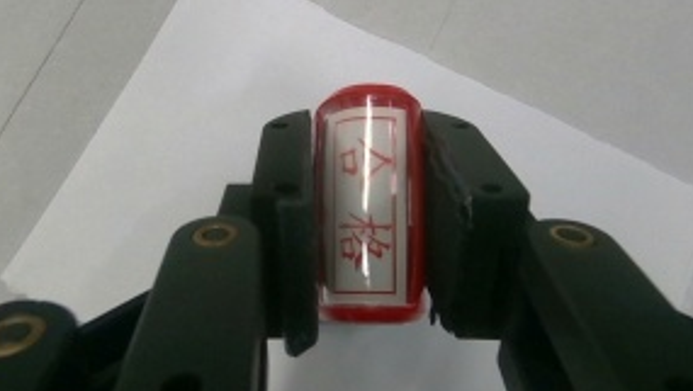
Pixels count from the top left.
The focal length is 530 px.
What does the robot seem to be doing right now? Gripping a small object
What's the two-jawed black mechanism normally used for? Grasping and holding objects
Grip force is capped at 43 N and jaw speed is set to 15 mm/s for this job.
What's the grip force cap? 43 N
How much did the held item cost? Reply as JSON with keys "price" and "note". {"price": null, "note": "can't tell from the photo"}
I'd like the distance from the camera to point [438, 222]. Give it in inches. Roughly is fine. 4 inches
